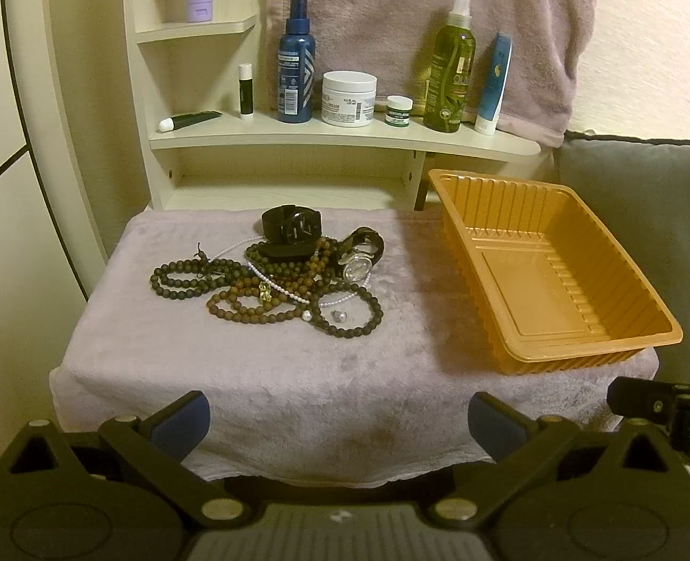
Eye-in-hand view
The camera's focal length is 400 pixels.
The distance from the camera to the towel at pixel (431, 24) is 404 mm.
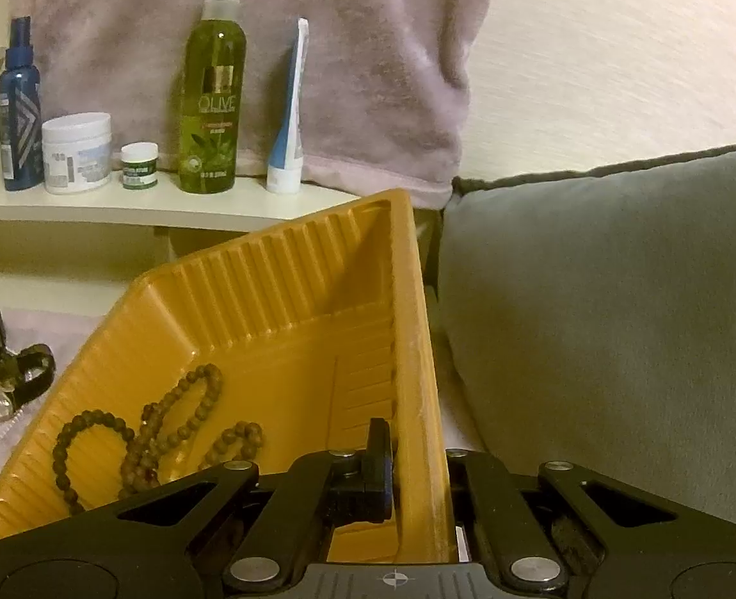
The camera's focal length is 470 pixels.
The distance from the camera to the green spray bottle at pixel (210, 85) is 315 mm.
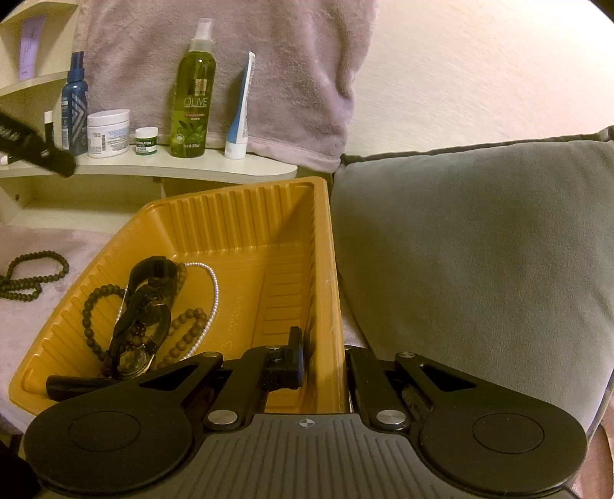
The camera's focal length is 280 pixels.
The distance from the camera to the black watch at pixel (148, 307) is 224 mm.
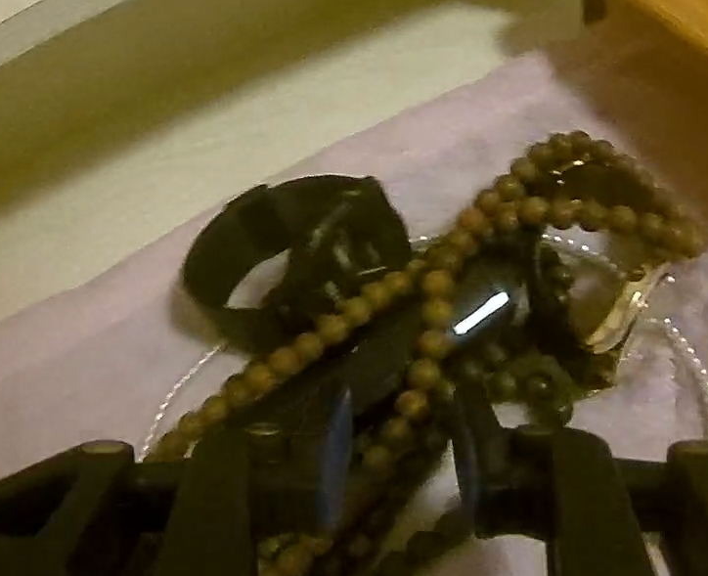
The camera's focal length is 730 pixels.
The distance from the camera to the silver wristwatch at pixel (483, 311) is 176 mm.
